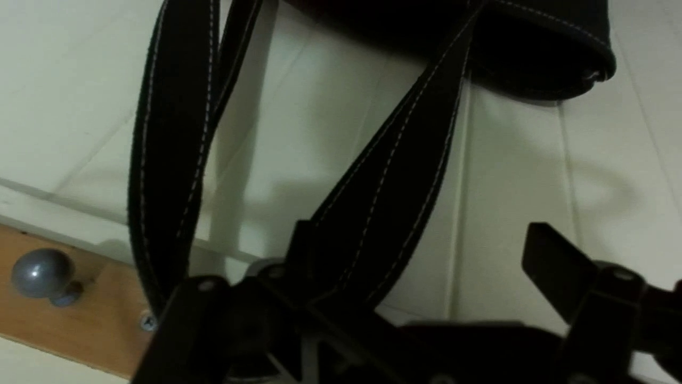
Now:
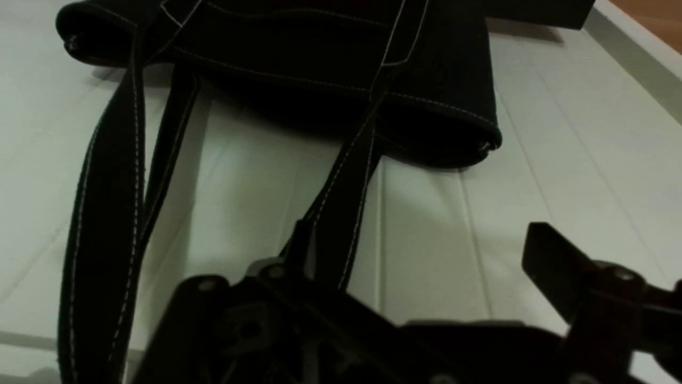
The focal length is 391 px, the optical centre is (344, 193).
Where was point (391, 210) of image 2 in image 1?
[475, 139]
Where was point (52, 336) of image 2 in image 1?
[121, 213]
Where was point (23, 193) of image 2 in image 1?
[97, 73]
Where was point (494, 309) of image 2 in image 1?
hidden
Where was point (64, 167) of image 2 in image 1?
[136, 53]
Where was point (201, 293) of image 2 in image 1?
on the gripper
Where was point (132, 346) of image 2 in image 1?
[196, 234]
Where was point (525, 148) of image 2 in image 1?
[639, 93]
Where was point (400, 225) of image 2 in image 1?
[484, 157]
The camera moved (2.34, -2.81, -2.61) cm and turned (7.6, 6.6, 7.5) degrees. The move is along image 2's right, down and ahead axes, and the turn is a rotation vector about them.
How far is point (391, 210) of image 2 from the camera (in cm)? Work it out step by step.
Match in image 1: (475, 139)
Lens distortion: small
With the camera's turn undone = (475, 139) rotated by (-7.6, -6.6, -7.5) degrees = (421, 179)
Parallax in y = 179 - 210 = -31 px
Pixels from centre = 179 - 193 = -14 px
Depth = (focal length * move down - pixels from centre * move ahead) / parallax = (391 * (-2.81) - (-14) * (-2.61)) / (-31) = (-1098.71 - 36.54) / (-31) = -1135.25 / (-31) = 36.6 cm
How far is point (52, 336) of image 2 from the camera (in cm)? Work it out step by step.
Match in image 1: (121, 213)
Lens distortion: small
With the camera's turn undone = (121, 213) rotated by (-7.6, -6.6, -7.5) degrees = (60, 305)
Parallax in y = 305 - 336 = -31 px
Pixels from centre = 305 - 193 = 112 px
Depth = (focal length * move down - pixels from centre * move ahead) / parallax = (391 * (-2.81) - 112 * (-2.61)) / (-31) = (-1098.71 - (-292.32)) / (-31) = -806.39 / (-31) = 26.0 cm
